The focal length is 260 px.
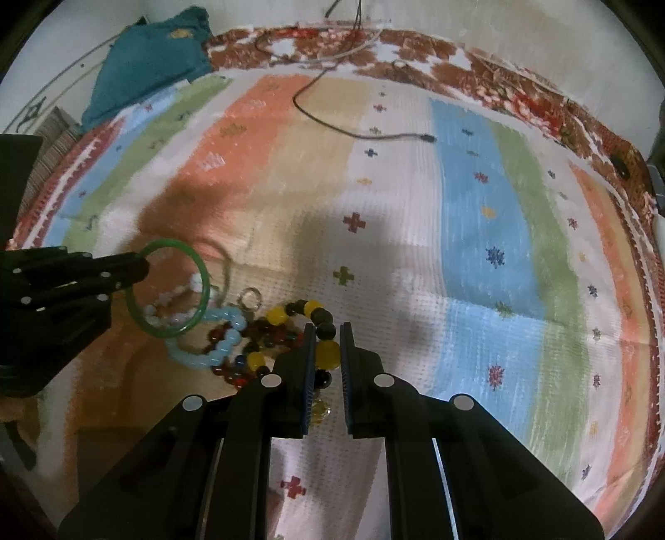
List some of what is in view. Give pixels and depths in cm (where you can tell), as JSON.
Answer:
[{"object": "striped cloth", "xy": [469, 232], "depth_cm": 22.6}, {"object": "pale blue bead bracelet", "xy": [219, 350]}, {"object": "small silver ring", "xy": [250, 298]}]

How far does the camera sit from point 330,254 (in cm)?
21.0

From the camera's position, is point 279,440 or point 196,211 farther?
point 196,211

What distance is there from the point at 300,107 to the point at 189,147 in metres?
0.17

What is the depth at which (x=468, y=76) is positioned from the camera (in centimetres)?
41.3

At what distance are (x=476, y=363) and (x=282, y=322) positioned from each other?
0.15 meters

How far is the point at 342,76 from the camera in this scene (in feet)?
1.26

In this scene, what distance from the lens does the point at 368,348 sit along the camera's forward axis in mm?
179

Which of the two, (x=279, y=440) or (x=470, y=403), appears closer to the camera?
(x=470, y=403)

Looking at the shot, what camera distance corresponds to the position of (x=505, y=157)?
0.30 meters

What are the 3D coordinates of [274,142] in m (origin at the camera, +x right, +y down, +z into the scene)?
(-0.072, -0.160, 0.282)

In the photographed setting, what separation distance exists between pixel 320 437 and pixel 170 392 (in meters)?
0.12

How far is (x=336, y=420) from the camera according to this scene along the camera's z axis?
0.16 meters

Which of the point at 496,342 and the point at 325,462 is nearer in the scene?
the point at 325,462

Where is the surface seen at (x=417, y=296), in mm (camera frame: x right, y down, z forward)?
(66, 19, 189)

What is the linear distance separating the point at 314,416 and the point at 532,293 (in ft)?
0.74

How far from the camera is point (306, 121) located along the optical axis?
11.92 inches

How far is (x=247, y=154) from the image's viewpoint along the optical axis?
0.893 ft
